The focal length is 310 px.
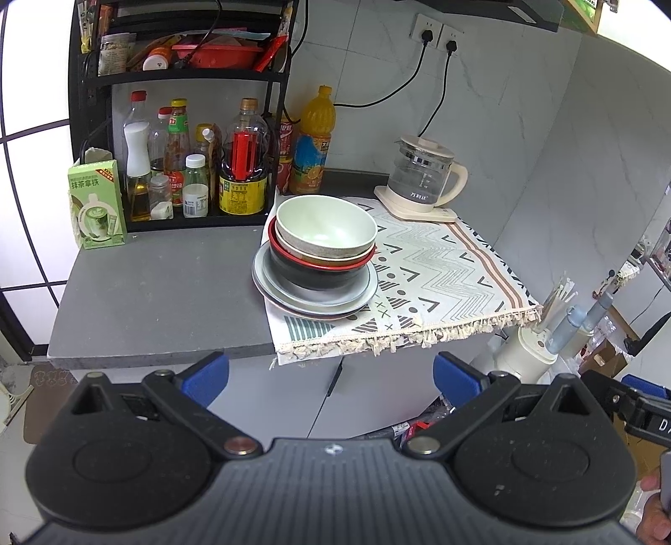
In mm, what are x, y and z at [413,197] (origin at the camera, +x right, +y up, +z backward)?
(208, 208, -755)

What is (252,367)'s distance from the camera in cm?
47.5

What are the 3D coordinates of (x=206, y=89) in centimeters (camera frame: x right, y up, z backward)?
(-27.9, 42.0, -55.8)

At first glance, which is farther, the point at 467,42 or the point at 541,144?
the point at 541,144

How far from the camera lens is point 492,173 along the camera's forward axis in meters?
1.040

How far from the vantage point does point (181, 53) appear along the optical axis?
1.287ft

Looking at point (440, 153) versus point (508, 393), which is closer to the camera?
point (508, 393)

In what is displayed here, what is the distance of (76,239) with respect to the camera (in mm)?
452

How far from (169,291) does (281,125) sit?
1.442ft

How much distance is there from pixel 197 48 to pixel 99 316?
1.483 feet

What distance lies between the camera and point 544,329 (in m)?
0.950

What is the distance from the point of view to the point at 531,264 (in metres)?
1.177

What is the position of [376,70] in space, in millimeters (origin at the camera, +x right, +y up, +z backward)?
(113, 531, -660)

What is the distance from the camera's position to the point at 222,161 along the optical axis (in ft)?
1.808

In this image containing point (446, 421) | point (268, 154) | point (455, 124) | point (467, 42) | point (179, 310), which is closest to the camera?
point (446, 421)

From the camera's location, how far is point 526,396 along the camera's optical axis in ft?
0.260

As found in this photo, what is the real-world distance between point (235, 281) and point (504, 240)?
1.284 metres

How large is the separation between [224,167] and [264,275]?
10.00 inches

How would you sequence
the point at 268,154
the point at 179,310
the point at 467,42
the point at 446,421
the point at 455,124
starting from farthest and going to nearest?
1. the point at 455,124
2. the point at 467,42
3. the point at 268,154
4. the point at 179,310
5. the point at 446,421

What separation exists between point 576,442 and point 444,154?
29.88 inches

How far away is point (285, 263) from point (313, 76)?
50.7cm

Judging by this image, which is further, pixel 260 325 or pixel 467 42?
pixel 467 42

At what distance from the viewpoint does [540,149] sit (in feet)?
3.364
